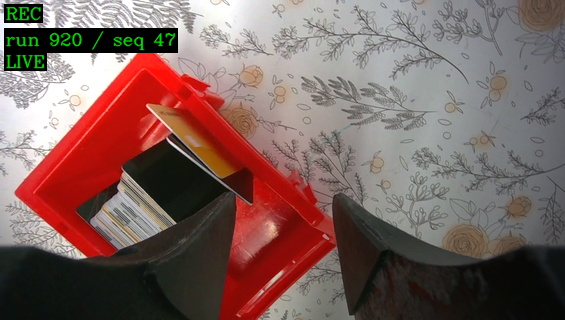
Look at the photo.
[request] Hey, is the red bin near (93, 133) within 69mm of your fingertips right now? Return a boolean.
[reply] False
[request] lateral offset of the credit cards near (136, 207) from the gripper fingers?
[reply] Left by 91mm.
